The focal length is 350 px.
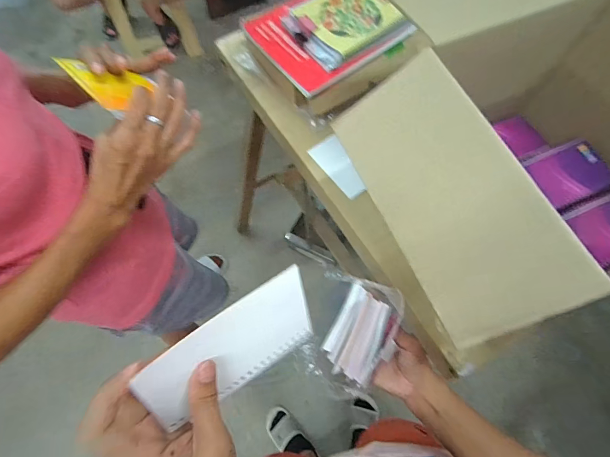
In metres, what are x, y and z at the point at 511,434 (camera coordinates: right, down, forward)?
(0.798, 0.796, 1.361)

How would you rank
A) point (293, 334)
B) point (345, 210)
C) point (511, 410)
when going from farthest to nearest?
point (511, 410), point (345, 210), point (293, 334)

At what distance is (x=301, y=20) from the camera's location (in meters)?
0.680

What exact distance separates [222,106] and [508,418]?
242.3cm

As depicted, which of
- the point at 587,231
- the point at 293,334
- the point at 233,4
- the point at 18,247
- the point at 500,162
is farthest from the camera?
the point at 233,4

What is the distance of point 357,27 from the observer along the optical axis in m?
0.679

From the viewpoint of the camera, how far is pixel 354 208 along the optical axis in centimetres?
65.3

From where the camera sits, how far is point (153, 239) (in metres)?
0.575

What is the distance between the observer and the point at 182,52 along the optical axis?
2142 millimetres

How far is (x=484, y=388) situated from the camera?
1386mm

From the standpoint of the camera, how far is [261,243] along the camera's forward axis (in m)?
1.591

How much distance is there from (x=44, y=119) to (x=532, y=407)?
74.98 inches

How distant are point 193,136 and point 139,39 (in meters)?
2.112

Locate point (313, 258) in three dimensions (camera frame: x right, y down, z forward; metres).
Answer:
(0.034, 0.128, 1.490)

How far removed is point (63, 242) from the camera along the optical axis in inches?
14.70

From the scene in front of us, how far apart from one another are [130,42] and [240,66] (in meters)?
1.691

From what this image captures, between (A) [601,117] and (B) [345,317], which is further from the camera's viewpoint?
(A) [601,117]

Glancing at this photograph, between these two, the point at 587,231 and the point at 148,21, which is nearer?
the point at 587,231

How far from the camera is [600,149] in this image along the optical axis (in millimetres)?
559

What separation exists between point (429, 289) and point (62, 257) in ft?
1.287

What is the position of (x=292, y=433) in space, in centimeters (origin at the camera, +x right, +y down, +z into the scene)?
(-4.5, 75.1, 128.9)

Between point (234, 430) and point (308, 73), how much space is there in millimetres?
1233

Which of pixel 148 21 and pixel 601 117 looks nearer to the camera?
pixel 601 117
